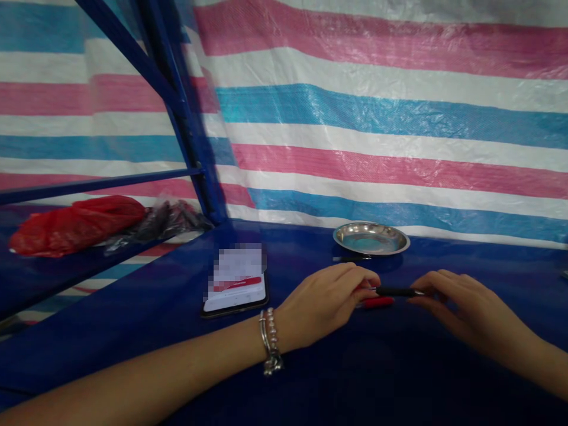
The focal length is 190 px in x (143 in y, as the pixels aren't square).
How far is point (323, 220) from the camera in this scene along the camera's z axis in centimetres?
47.2

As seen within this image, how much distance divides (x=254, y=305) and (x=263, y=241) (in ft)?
1.033

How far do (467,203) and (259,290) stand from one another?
0.467m

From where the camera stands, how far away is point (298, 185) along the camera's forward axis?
1.553ft

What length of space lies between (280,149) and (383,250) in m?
0.359

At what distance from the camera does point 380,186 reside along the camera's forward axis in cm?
37.3

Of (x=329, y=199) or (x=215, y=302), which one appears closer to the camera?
(x=215, y=302)

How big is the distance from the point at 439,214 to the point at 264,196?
0.426 metres

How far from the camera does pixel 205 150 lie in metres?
0.466

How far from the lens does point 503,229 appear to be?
0.338 metres

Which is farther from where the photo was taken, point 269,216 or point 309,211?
point 269,216

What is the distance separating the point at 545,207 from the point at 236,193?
0.708 m

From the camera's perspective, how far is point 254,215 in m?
0.539

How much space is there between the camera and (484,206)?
0.332 meters

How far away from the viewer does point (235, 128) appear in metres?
0.467

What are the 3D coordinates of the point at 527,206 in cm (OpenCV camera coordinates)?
(52.2, -1.9, 30.1)

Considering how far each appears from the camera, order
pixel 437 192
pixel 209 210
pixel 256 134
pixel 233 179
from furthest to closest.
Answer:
1. pixel 209 210
2. pixel 233 179
3. pixel 256 134
4. pixel 437 192

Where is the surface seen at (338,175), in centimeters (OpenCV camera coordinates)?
(10.9, -10.1, 38.0)

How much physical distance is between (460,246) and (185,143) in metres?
0.726

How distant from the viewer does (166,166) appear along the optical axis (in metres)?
0.596

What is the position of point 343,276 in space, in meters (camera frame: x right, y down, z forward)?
(0.057, 0.080, 0.175)

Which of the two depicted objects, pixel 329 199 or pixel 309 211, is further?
pixel 309 211

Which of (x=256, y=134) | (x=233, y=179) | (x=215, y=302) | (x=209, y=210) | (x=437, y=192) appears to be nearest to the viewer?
(x=215, y=302)
